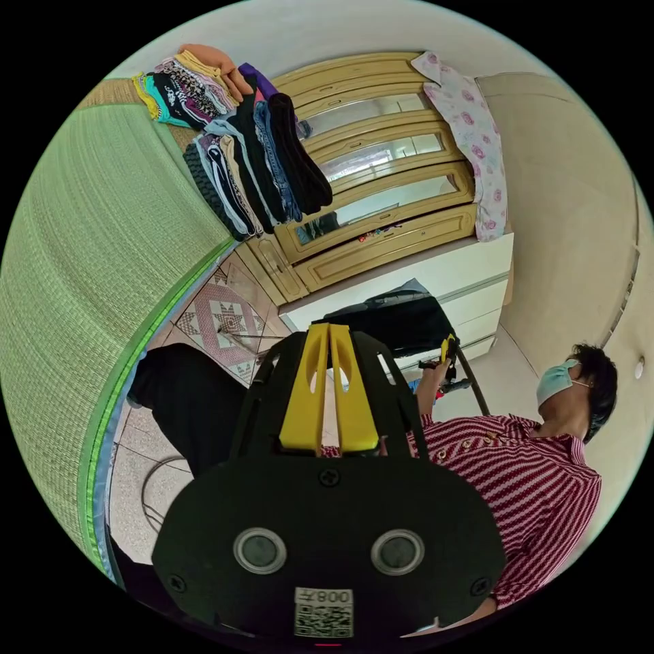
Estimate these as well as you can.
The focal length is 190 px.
the point at (394, 477) distance to camera:
46 mm
the point at (218, 177) distance to camera:
616 mm
the point at (419, 278) distance to camera:
1833 mm
the point at (332, 197) distance to camera:
841 mm
the point at (259, 166) distance to camera:
614 mm
the point at (270, 481) distance to camera:
45 mm
the point at (232, 395) depth (from camera):
430 mm
3D dist the point at (218, 177) to the point at (419, 278):
1896 mm
